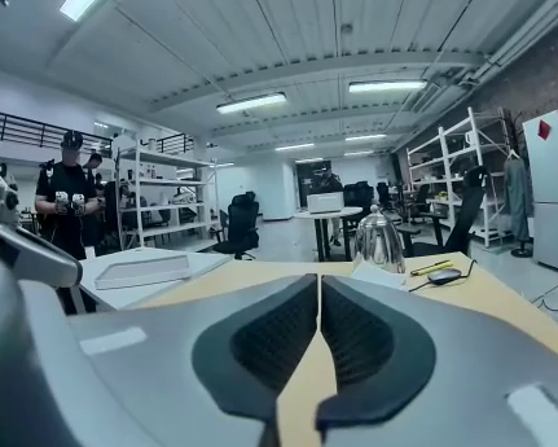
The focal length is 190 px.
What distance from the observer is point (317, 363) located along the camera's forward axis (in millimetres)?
317

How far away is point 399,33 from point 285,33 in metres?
1.395

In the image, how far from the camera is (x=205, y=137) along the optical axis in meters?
4.558

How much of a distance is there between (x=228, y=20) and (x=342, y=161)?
458.7 cm

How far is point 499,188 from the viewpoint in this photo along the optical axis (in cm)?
176.4

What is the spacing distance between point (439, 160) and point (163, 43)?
4.615 m

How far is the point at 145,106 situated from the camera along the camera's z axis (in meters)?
3.067

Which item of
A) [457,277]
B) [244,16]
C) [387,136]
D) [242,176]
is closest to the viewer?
[457,277]

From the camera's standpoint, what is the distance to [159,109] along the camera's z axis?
2.986 metres

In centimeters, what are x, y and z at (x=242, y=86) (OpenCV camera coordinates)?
(-61.1, -193.4, 243.5)

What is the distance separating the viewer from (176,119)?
12.465ft

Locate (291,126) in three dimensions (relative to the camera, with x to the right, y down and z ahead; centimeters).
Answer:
(25.1, -233.8, 438.0)

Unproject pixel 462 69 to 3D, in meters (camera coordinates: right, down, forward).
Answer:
(2.743, -2.266, 1.548)

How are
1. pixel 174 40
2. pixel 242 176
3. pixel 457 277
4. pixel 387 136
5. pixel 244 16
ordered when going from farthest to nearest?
pixel 242 176 → pixel 387 136 → pixel 174 40 → pixel 244 16 → pixel 457 277

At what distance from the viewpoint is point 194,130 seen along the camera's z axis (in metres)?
4.275

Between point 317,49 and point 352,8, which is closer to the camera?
point 352,8

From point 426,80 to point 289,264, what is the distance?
310.1 cm

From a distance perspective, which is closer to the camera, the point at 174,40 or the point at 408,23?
the point at 408,23

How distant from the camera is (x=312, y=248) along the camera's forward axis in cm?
367.4

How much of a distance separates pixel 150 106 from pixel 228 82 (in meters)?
1.739

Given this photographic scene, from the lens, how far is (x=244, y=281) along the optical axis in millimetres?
725

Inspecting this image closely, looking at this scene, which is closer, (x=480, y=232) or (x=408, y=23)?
(x=408, y=23)

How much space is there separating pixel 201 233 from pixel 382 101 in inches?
198.50
